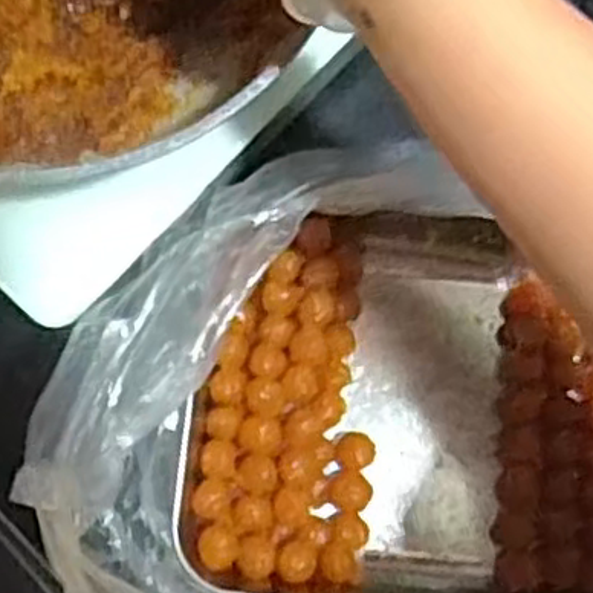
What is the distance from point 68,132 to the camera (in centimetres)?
46.0

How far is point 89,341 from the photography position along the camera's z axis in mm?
429

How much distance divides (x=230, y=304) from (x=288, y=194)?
2.38 inches

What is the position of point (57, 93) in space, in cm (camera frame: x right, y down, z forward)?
(-11.0, -9.3, 45.3)

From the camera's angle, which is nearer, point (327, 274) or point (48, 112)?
point (48, 112)

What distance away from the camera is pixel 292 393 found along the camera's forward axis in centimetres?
50.3

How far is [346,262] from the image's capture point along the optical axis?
528 mm

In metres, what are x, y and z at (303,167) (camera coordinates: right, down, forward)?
(0.003, -0.062, 0.473)

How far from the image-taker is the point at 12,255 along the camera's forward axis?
48.5 centimetres

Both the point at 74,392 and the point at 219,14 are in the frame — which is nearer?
the point at 74,392

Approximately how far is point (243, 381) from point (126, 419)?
0.264 ft

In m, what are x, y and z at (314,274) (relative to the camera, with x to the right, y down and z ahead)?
(0.009, -0.012, 0.518)

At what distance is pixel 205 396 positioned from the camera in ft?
1.664

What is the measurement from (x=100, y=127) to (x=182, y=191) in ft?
0.172

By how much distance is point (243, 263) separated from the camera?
458mm

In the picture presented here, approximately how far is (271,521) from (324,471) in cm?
3.8

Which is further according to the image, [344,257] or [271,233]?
[344,257]

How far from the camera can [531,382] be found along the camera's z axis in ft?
1.679

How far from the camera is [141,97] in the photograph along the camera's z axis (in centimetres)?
47.0

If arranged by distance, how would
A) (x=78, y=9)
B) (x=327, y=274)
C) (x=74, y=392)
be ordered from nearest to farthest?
(x=74, y=392)
(x=78, y=9)
(x=327, y=274)

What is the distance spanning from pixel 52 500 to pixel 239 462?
0.365ft

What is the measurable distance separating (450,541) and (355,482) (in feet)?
0.382

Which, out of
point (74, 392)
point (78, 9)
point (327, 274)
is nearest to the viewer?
point (74, 392)
